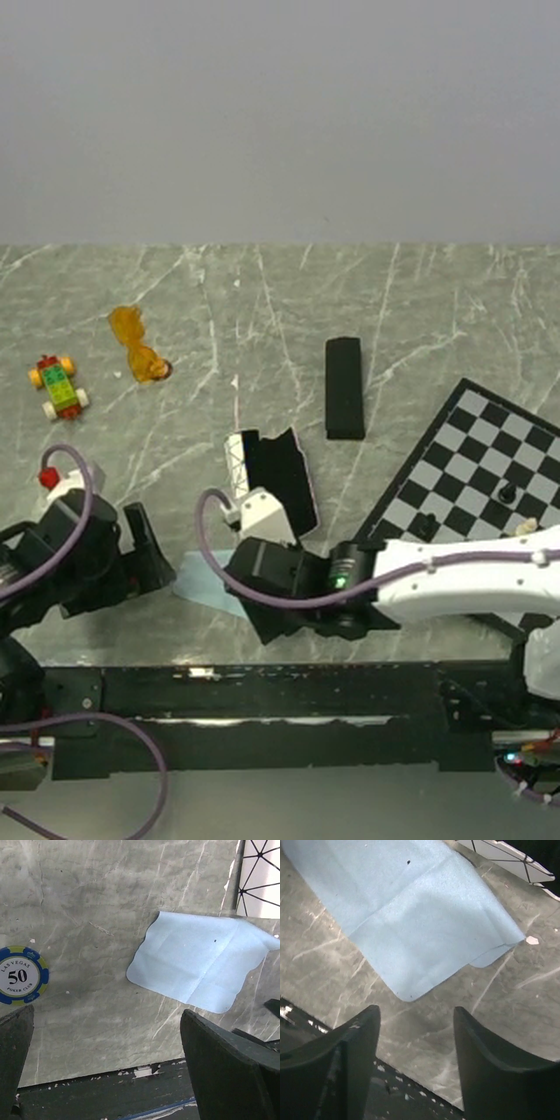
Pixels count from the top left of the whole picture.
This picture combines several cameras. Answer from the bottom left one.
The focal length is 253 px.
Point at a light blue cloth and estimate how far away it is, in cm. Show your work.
Location: (202, 959)
Opposite edges: (187, 1003), (221, 917)
Span in pixels = √((221 − 187)² + (1003 − 917)²) = 92 px
Physical span ≈ 8.2 cm
Depth = focal length × physical span ÷ span in pixels = 253 × 8.2 ÷ 92 = 22.6 cm
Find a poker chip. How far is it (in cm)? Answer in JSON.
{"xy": [15, 975], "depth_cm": 16.0}
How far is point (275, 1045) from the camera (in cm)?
33.6
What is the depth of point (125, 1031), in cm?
21.9
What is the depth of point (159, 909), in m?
0.19
